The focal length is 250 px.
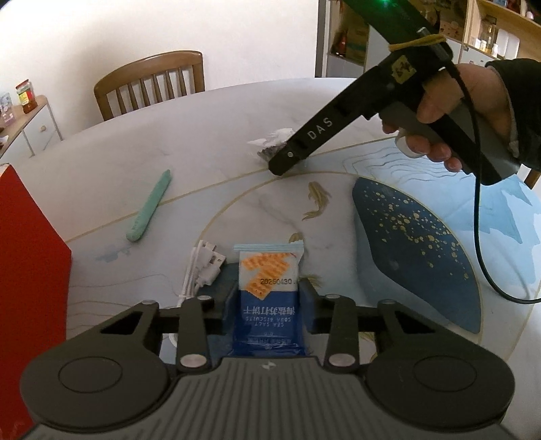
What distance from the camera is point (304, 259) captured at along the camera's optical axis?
0.186 metres

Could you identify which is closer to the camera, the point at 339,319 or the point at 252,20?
the point at 339,319

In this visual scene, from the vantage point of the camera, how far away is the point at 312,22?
923 mm

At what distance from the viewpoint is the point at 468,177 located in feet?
0.863

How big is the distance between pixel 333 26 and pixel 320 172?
2.974 m

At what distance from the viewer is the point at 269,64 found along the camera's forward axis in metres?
1.022

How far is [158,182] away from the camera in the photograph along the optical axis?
0.240 metres

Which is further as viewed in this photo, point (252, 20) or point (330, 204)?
point (252, 20)

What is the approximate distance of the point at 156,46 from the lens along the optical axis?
74.6 cm

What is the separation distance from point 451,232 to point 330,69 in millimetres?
3019

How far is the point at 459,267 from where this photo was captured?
0.571 ft

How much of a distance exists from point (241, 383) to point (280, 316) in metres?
0.097

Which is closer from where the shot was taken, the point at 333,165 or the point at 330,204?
the point at 330,204

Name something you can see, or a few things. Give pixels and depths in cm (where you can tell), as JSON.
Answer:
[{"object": "red box", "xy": [27, 287]}, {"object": "coiled white USB cable", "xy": [201, 271]}, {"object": "black cable", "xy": [477, 238]}, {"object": "mint-green pen", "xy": [149, 206], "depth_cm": 22.1}]

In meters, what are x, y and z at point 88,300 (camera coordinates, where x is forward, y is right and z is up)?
(0.158, -0.143, -0.060)

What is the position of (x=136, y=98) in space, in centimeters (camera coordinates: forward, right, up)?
(82.1, -52.5, 50.9)

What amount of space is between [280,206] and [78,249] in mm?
198

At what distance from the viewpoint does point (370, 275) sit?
0.175 m
